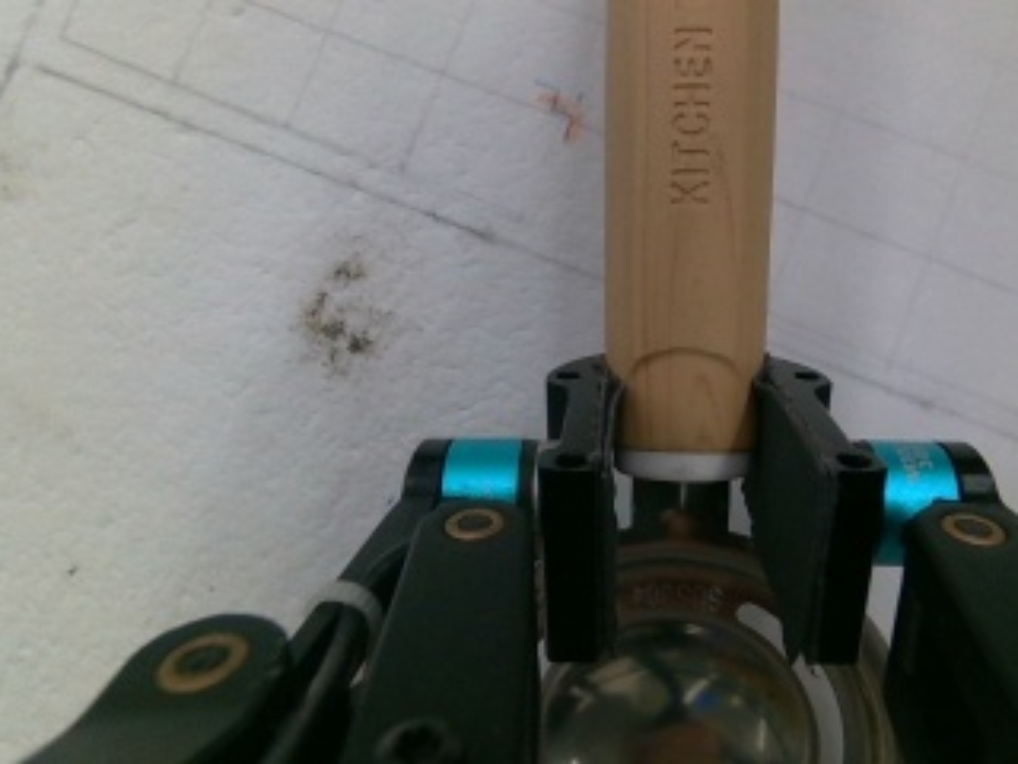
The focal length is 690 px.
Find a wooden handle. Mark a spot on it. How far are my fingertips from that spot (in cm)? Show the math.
Where the fingertips would meet: pixel (673, 427), depth ≈ 11.4 cm
Wooden handle: pixel (691, 81), depth ≈ 8.4 cm
Ahead = object depth − fingertip depth = 8.4 − 11.4 = -3.0 cm
Right of the fingertips ≈ 0.0 cm
Down from the fingertips ≈ -4.4 cm
Total distance = √(ahead² + right² + down²) = √((-3.0)² + 0.0² + (-4.4)²) = 5.3 cm
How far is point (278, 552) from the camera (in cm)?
12.4
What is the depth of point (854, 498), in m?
0.071
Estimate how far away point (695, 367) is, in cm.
9.1
